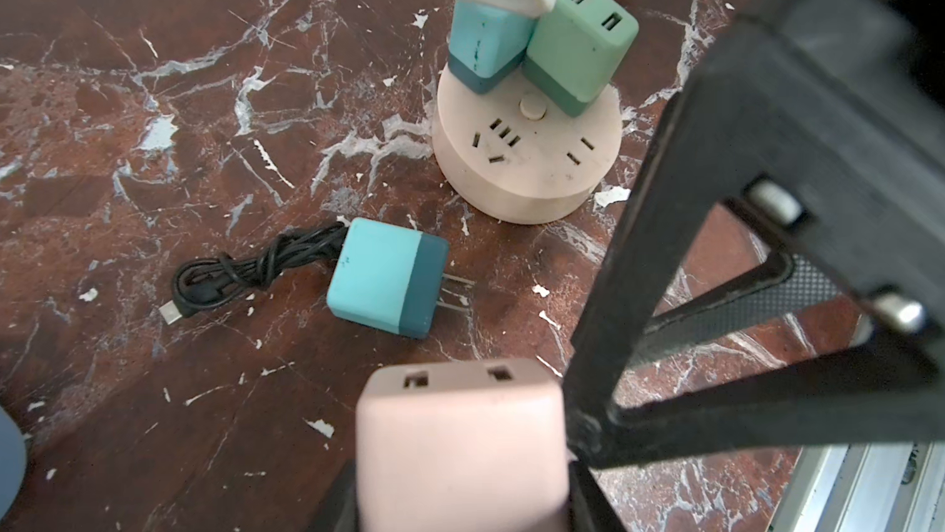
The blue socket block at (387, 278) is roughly 4 centimetres across.
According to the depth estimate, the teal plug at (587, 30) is 18 centimetres from the camera.
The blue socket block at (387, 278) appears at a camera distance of 18 centimetres.
